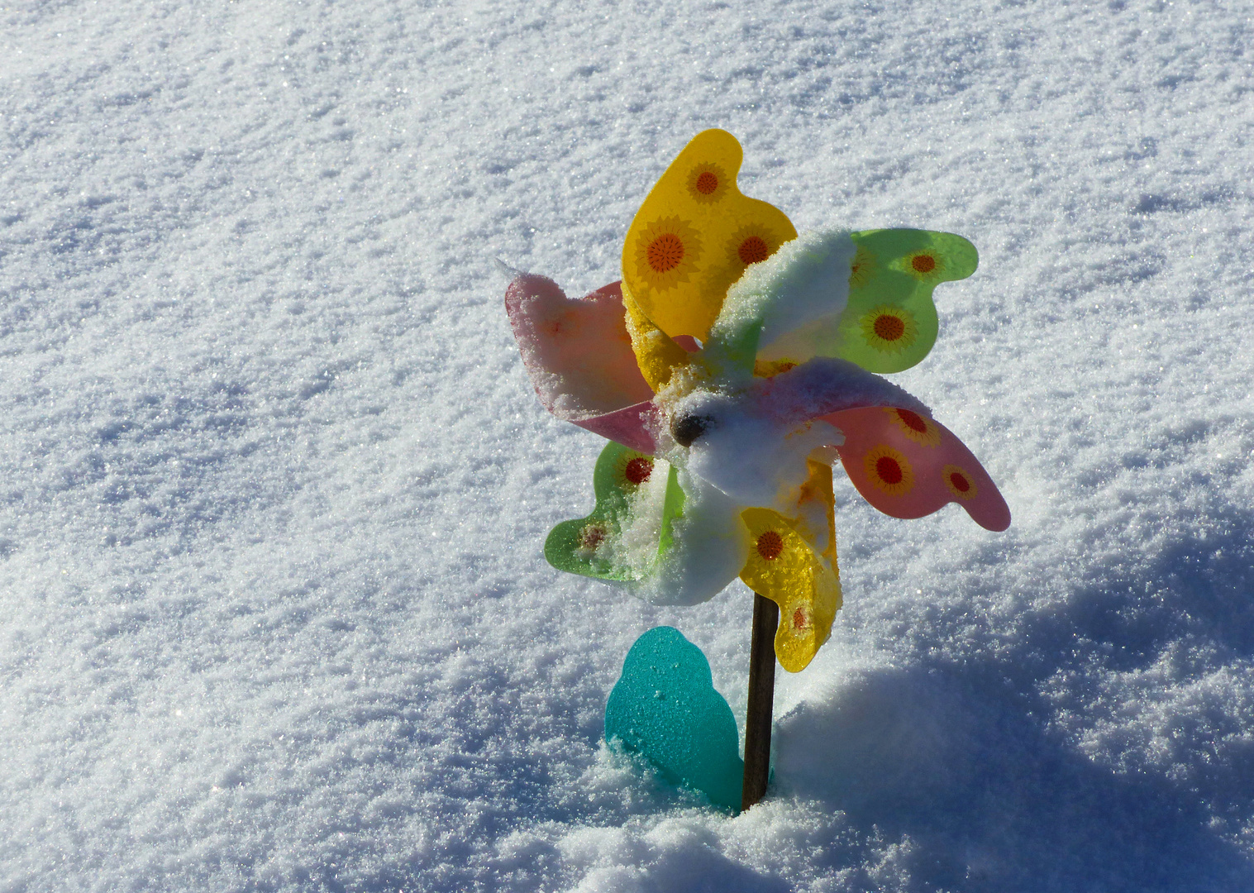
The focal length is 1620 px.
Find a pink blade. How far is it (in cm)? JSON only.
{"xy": [916, 467], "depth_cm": 75.1}
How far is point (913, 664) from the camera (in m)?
0.849
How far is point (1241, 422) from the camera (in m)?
0.953
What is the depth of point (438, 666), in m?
0.883
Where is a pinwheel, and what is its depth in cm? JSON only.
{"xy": [746, 402], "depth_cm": 73.1}
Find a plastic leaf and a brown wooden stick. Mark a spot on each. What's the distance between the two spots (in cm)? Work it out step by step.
Plastic leaf: at (677, 716), depth ≈ 82.0 cm
Brown wooden stick: at (760, 703), depth ≈ 79.2 cm
Gap in the image plane ≈ 4.1 cm
Depth gap = 82.0 - 79.2 = 2.8 cm
Straight-line distance = √(gap in the image plane² + depth gap²) = √(4.1² + 2.8²) = 5.0 cm
